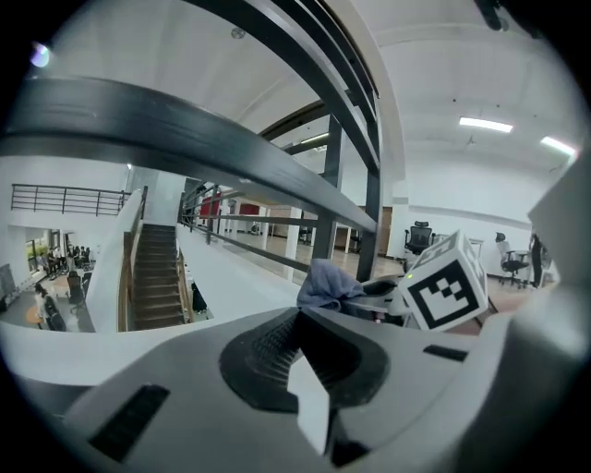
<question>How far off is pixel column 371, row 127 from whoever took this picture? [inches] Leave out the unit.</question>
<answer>14.1</answer>
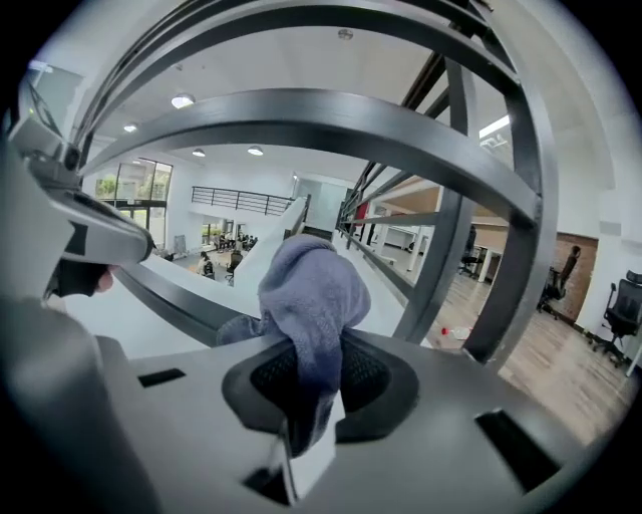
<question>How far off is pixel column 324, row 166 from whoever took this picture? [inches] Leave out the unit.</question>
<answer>228.2</answer>
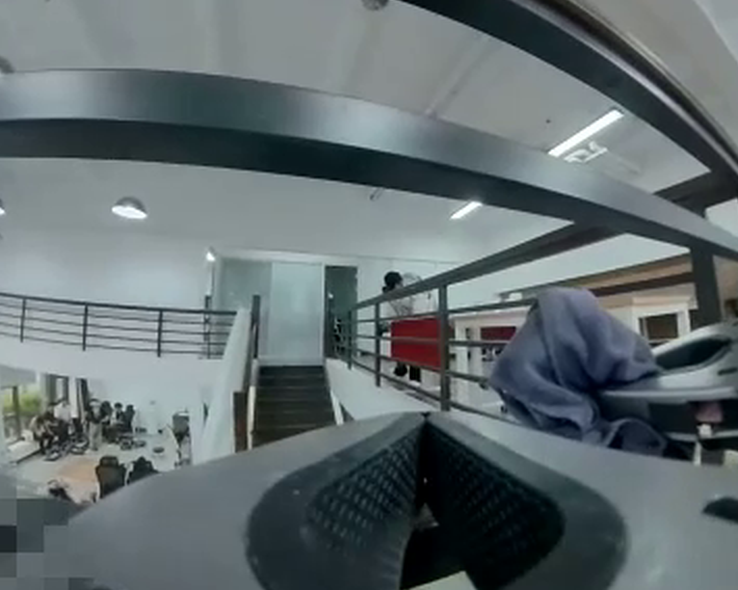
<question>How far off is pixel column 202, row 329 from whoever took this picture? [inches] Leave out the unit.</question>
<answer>236.8</answer>
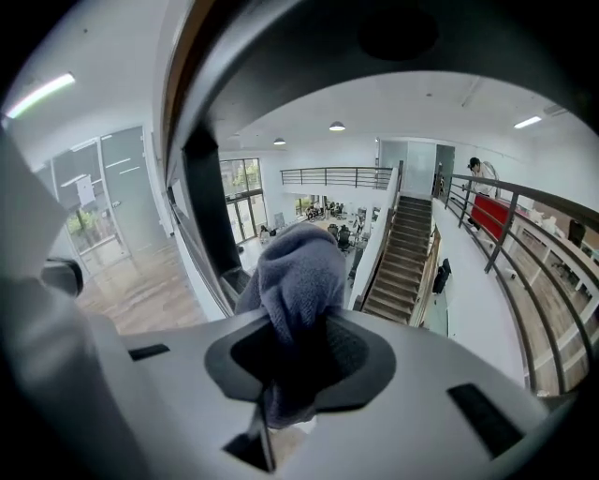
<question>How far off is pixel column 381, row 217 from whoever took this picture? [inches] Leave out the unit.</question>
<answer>115.8</answer>
